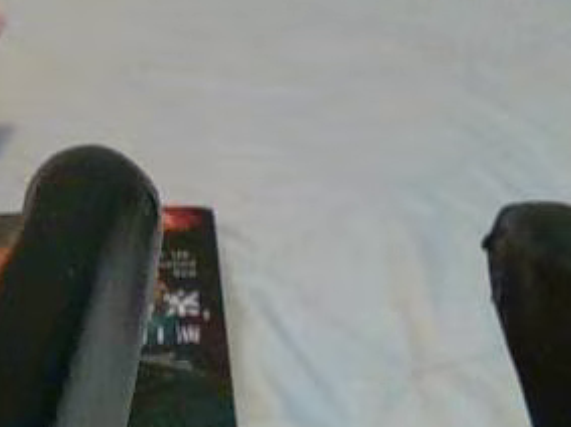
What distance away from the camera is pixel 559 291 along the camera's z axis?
87 millimetres

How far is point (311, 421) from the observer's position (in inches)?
12.55

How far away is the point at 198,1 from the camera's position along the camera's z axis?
66.0cm

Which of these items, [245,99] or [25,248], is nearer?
[25,248]

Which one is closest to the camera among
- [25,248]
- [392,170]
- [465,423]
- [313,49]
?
[25,248]

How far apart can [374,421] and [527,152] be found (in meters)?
0.237

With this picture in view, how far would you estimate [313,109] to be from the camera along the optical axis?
20.54 inches

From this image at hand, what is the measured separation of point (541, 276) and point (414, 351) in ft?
0.873

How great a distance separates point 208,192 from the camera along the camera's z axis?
438 mm

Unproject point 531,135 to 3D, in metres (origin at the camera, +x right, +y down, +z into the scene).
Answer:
(0.152, -0.048, 0.513)

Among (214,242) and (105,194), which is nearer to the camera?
(105,194)

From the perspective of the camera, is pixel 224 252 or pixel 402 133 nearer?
pixel 224 252

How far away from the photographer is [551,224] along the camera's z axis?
0.095 meters

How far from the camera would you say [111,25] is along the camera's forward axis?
61.0cm

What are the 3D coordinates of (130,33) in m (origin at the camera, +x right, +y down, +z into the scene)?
(-0.115, -0.134, 0.598)

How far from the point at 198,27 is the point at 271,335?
1.090 feet

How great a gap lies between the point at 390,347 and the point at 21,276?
0.962 feet

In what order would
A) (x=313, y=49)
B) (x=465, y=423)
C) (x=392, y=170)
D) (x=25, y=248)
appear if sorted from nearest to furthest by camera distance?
(x=25, y=248), (x=465, y=423), (x=392, y=170), (x=313, y=49)

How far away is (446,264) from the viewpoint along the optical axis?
400 millimetres

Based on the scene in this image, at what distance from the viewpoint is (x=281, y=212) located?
0.426 metres

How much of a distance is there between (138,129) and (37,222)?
41.3cm

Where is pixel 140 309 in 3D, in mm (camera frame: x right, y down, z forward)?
(-17, 11, 97)

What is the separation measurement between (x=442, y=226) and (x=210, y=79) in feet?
0.664
